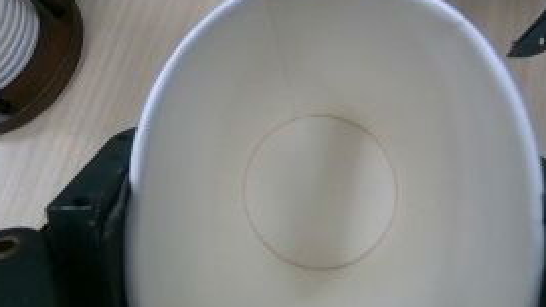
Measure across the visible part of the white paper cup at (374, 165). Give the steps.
Actual span ≈ 6.8 cm
Edge pixels: (132, 165), (538, 165)
Span in pixels = 538 - 132 = 406 px
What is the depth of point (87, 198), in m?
0.069
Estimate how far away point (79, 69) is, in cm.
25.8
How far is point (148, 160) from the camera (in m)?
0.078
